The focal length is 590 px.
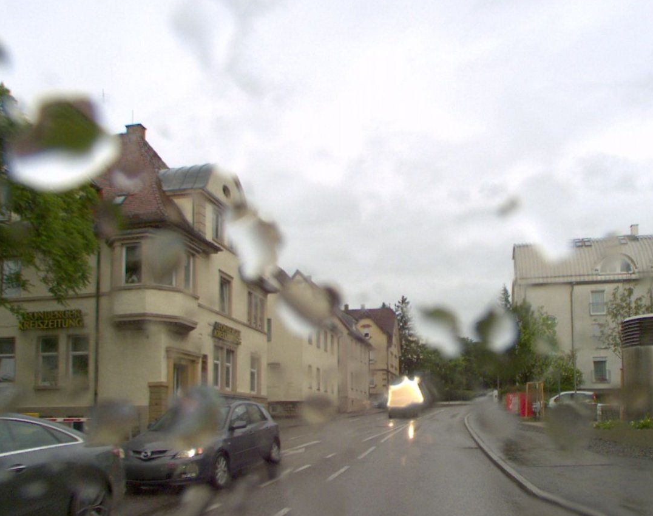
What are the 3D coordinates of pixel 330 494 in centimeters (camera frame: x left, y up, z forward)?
(-5, -344, 829)

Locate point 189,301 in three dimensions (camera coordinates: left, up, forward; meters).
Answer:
(5.32, -1.72, 23.40)

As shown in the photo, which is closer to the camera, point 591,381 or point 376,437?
point 376,437

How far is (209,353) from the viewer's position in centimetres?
2581

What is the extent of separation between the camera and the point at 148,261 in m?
22.6

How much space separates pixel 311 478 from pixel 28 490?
557 cm

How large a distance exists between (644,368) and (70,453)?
15221 millimetres

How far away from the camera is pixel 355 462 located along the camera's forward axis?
12479mm

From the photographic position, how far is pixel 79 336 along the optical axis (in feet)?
76.7

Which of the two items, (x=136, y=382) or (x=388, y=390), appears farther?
(x=388, y=390)

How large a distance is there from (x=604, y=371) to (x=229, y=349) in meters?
33.4

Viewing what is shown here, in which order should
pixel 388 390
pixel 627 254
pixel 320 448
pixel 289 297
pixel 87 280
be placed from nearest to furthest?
1. pixel 320 448
2. pixel 87 280
3. pixel 289 297
4. pixel 627 254
5. pixel 388 390

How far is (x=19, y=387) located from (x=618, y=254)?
45727 mm

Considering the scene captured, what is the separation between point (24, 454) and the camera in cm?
536

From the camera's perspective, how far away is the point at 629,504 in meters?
6.92

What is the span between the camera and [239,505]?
24.6 ft

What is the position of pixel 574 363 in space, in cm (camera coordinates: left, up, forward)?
(-1992, -826, 4589)

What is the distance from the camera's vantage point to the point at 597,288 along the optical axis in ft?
159

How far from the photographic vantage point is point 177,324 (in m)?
22.7

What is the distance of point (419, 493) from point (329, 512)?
1938mm

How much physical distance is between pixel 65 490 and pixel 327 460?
25.7 ft

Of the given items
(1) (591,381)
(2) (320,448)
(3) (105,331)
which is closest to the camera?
(2) (320,448)

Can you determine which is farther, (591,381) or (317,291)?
(317,291)
